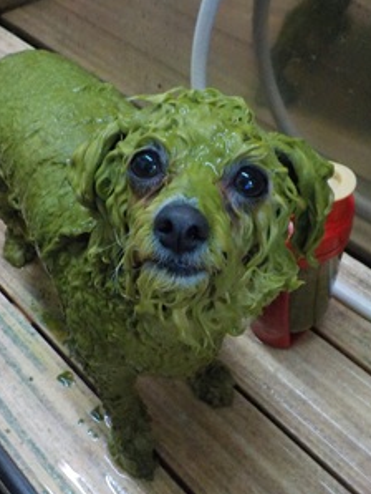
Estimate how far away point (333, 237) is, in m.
0.558
